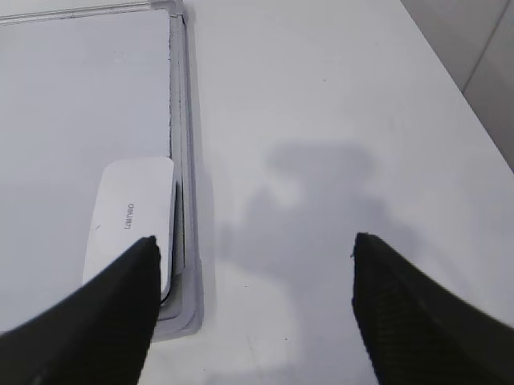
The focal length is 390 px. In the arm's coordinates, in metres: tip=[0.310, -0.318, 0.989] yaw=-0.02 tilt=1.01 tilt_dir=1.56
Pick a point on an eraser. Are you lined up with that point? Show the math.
Eraser: at (128, 224)
Spot straight below the gripper: (253, 363)
Error right in the picture ≈ -0.096 m
Error up in the picture ≈ 0.094 m
Picture right, in the arm's axes = (cos(yaw), sin(yaw)) = (cos(-0.02), sin(-0.02)) = (1.000, -0.020)
Picture up, in the arm's axes = (-sin(yaw), cos(yaw)) = (0.020, 1.000)
Move = error right · picture right + error up · picture up = -0.096 · (1.000, -0.020) + 0.094 · (0.020, 1.000) = (-0.094, 0.096) m
Goal = tip + move = (0.310, -0.318) + (-0.094, 0.096) = (0.216, -0.222) m
Length of the move = √((-0.094)² + 0.096²) = 0.134 m
Lined up (within 0.02 m)? 0.134 ≥ 0.02, so no
